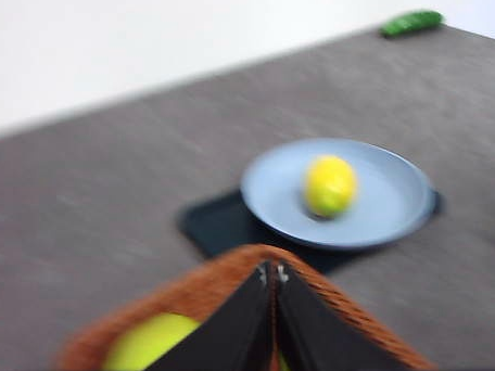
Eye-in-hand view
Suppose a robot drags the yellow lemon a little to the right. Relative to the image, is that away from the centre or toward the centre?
Away from the centre.
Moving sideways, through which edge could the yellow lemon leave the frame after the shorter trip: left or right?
Right.
